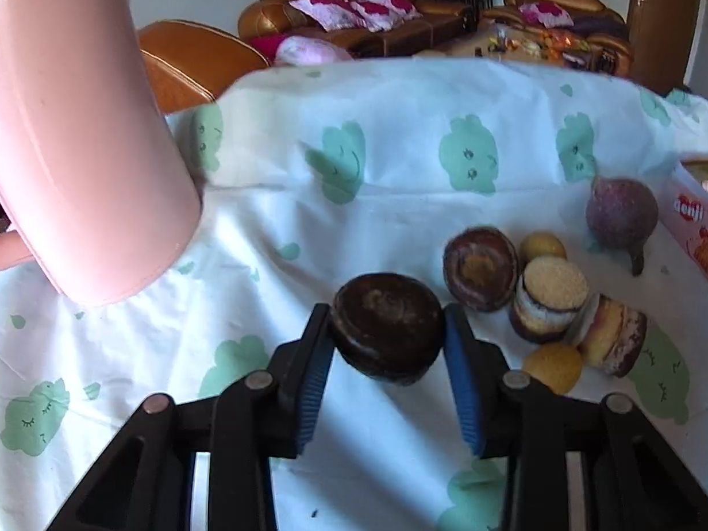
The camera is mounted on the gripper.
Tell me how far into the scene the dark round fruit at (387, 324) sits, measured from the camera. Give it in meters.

0.103m from the camera.

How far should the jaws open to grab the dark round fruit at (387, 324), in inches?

About 1.4in across.

